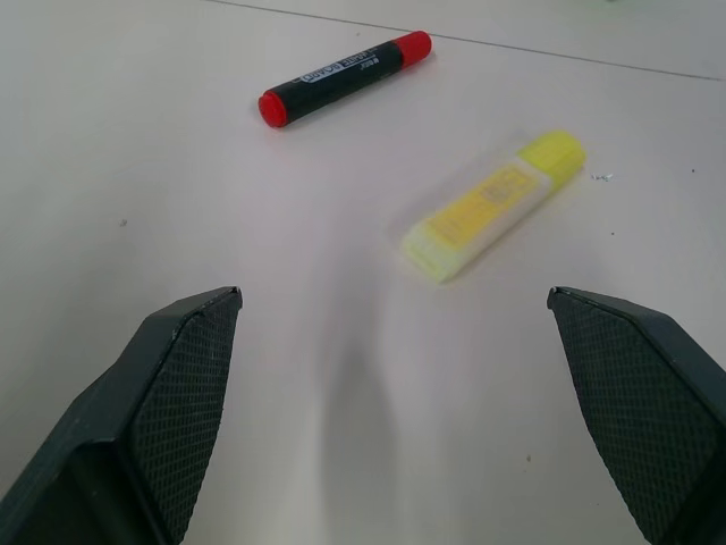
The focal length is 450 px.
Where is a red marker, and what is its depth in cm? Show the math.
Pixel: (344, 78)
Endpoints: (338, 61), (353, 93)
Span in pixels = √((353 - 338)² + (93 - 61)²) = 35 px
Actual span ≈ 1.7 cm
Depth = focal length · actual span / span in pixels = 450 · 1.7 / 35 = 21.9 cm
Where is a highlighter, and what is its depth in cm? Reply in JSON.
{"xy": [497, 202], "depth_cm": 18.9}
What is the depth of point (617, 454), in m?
0.08
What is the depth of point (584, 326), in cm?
8.8
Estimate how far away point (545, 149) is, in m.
0.21
